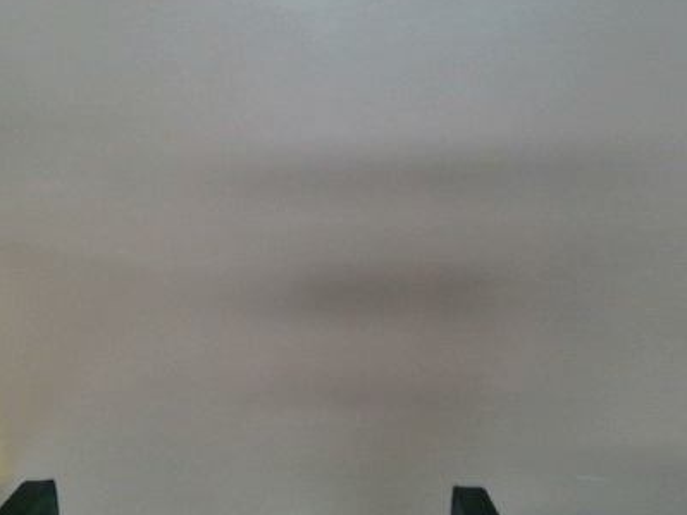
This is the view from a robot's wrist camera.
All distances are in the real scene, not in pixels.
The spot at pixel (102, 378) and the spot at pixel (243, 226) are 20.0cm apart.
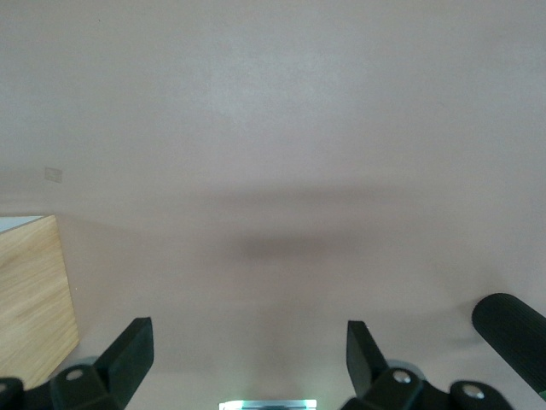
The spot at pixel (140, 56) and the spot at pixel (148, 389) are 61.8cm apart.
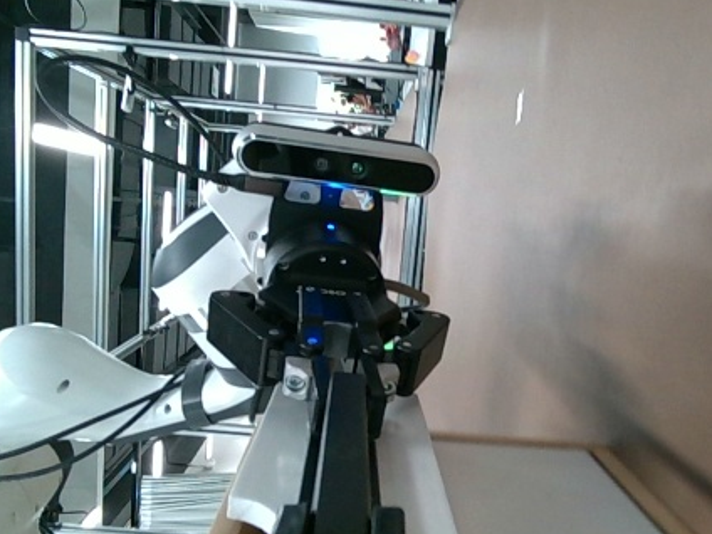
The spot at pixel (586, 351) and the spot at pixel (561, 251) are 9.9cm apart.
